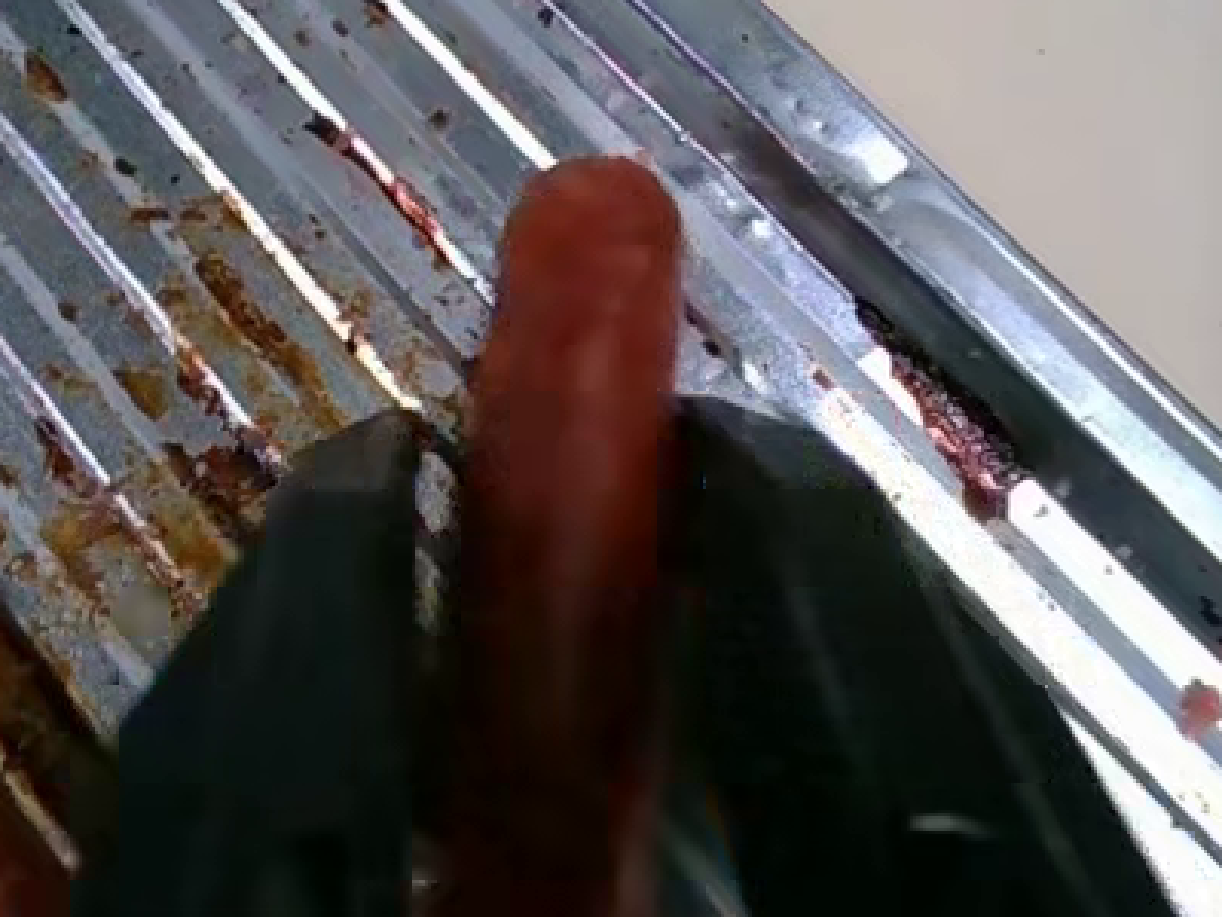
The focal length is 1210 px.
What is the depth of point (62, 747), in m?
0.099
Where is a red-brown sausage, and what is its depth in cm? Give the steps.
Pixel: (572, 267)
Endpoints: (459, 613), (660, 619)
Apparent size = √((660 − 459)² + (619 − 613)²) = 201 px
True size ≈ 1.5 cm
Depth = focal length × true size / apparent size = 1210 × 1.5 / 201 = 9.0 cm
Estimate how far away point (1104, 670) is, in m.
0.102
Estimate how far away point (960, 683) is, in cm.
6.4
